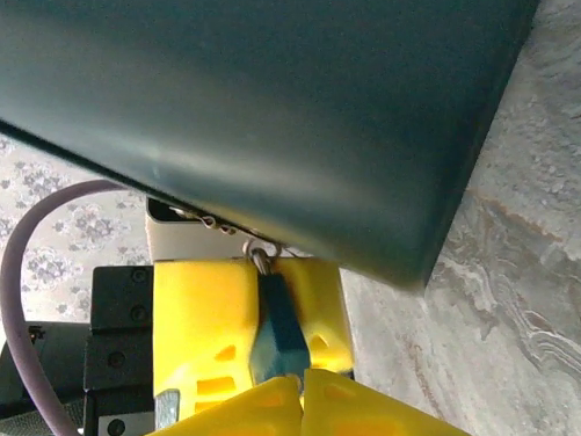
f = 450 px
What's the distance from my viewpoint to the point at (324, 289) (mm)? 116 millimetres
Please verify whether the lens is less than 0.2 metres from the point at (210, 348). yes
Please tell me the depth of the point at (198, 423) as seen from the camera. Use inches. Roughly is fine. 3 inches
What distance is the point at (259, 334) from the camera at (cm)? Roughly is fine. 10 centimetres
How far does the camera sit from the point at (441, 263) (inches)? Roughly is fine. 10 inches
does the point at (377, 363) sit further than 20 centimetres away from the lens yes
